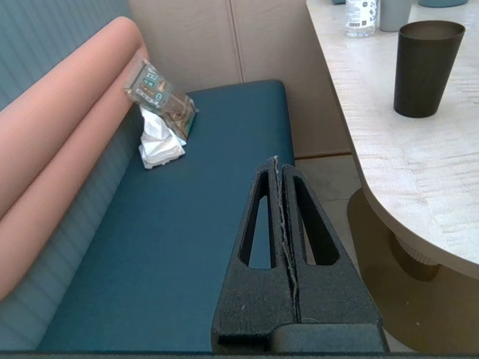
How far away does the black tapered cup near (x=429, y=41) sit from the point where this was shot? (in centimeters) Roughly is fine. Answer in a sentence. From the lens, the black tapered cup near (x=429, y=41) is about 39 cm away.
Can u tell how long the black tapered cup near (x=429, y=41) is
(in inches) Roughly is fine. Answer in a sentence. End to end, the black tapered cup near (x=429, y=41) spans about 5 in.
